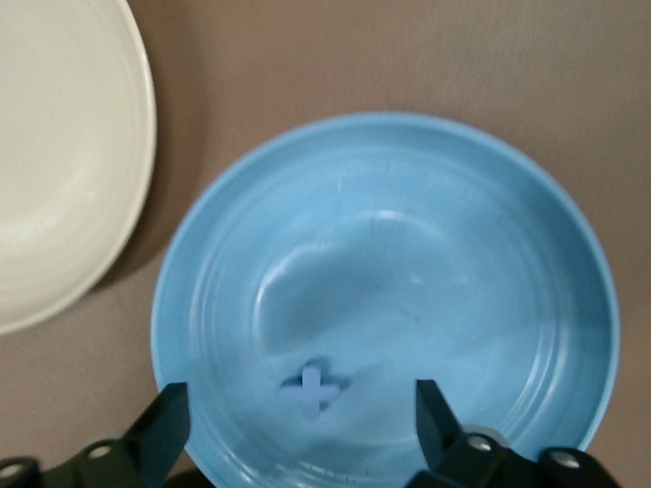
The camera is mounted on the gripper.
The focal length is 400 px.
What lateral offset separates the small blue letter at (313,387) from the gripper's fingertips? Right by 0.4 cm.
Distance from the jaw tips to the small blue letter at (313,387) along the approach axis? 2.2 cm.
